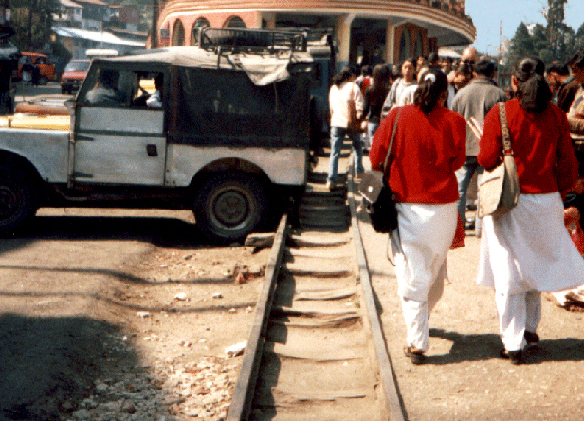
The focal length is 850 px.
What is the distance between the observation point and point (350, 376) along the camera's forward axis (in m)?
5.69

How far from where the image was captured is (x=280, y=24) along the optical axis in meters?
34.2

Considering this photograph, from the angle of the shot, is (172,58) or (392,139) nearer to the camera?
(392,139)

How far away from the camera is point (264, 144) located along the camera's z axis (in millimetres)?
9502

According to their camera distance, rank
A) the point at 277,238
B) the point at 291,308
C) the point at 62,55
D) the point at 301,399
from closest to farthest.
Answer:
1. the point at 301,399
2. the point at 291,308
3. the point at 277,238
4. the point at 62,55

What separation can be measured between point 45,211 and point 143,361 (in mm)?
5843

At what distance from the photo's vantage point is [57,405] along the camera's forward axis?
5251mm

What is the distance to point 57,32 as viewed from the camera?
2788 inches

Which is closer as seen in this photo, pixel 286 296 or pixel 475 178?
pixel 286 296

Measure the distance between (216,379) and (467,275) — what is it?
3.09 m

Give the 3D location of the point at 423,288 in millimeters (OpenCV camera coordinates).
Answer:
(829, 491, 5384)

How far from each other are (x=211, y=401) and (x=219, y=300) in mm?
2408

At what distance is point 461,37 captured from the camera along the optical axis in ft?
135

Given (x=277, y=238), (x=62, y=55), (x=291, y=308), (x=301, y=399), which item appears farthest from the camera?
(x=62, y=55)

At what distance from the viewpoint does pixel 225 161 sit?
954cm

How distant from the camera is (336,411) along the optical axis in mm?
5061

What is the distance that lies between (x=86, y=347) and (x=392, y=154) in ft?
8.88

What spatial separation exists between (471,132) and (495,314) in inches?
68.2

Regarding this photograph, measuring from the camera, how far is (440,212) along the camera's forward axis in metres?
5.32

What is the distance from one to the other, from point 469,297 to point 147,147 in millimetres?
4056

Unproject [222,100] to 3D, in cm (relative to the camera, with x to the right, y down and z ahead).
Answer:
(-78, -122, 940)

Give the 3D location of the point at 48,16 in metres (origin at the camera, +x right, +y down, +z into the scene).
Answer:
(-19.58, -15.60, 67.22)

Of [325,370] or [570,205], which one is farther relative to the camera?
[570,205]
